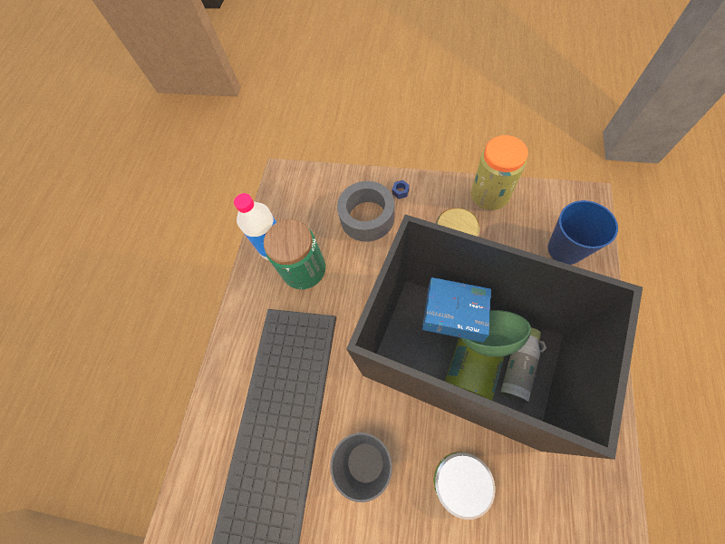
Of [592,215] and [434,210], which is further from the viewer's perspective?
[434,210]

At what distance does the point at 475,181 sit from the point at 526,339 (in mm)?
343

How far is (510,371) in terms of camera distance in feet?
1.96

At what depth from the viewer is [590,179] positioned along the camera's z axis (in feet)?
5.93

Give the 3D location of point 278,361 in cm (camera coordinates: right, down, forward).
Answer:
(-14.6, 15.6, 65.9)

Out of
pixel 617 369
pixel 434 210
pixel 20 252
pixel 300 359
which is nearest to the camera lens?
pixel 617 369

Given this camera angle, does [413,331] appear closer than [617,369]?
No

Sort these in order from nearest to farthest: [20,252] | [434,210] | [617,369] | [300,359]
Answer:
[617,369] → [300,359] → [434,210] → [20,252]

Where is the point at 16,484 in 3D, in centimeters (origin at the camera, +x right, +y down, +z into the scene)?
(-136.9, 84.1, 149.4)

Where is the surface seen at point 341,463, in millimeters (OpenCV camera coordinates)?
(-32, 287, 565)

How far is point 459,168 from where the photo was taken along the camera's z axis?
1.90 m

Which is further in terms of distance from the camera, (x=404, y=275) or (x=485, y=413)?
(x=404, y=275)

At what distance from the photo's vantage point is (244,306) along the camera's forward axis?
2.379 ft

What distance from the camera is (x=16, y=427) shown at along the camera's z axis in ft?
5.20

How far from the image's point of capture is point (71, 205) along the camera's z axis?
6.686 feet

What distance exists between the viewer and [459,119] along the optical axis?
2.03 metres

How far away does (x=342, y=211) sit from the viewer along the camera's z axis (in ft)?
2.40

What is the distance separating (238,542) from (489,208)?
70.8 cm

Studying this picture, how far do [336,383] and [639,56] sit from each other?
2.54 m

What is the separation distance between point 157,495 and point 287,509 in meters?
1.20

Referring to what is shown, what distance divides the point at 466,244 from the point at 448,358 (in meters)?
0.23

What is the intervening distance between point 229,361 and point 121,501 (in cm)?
123.4

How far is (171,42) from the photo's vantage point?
197.7cm
